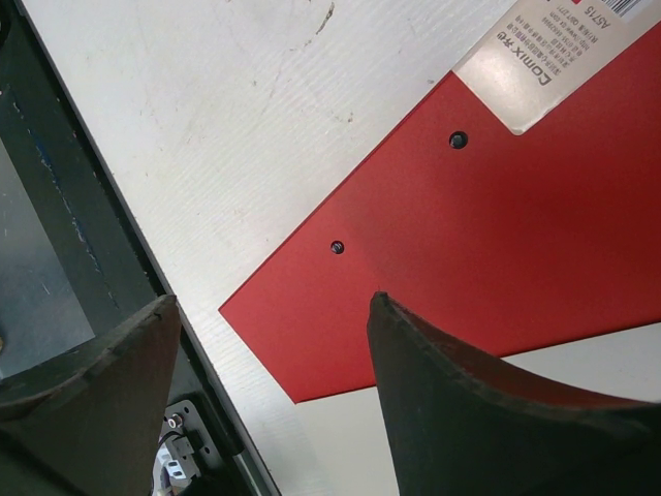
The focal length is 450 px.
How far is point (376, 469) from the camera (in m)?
0.289
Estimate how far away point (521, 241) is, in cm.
20.1
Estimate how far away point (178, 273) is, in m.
0.375
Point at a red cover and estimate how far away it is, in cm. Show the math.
Pixel: (532, 235)
Endpoints: (449, 77), (512, 353)
Size in pixels = √((512 - 449)² + (353 - 77)²) = 283 px
Physical size ≈ 13.4 cm
Distance from the camera = focal length · physical size / size in pixels = 450 · 13.4 / 283 = 21.3 cm
